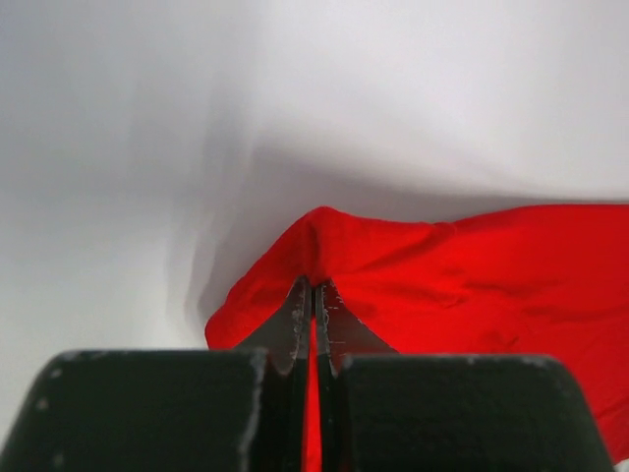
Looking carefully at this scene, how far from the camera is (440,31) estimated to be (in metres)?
0.182

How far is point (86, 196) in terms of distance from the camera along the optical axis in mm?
137

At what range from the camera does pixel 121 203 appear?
0.470 ft

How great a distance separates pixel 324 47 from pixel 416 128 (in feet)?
0.205

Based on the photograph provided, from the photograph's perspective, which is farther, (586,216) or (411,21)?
(586,216)

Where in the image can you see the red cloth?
(442, 265)

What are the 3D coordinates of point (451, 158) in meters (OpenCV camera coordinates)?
(0.075, -0.041, 0.211)

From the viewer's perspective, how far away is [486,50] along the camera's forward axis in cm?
19.6

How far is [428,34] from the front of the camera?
0.590 feet

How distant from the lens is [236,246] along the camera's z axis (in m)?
0.172

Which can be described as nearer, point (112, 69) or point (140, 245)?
point (112, 69)

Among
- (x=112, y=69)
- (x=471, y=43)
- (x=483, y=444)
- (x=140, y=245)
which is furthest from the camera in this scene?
(x=471, y=43)

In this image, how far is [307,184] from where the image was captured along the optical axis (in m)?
0.178

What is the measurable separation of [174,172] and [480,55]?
0.161m

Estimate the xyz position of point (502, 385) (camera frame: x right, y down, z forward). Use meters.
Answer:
(0.017, 0.013, 0.033)

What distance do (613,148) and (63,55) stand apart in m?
0.328

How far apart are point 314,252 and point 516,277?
0.116 meters

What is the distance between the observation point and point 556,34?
21.5 cm
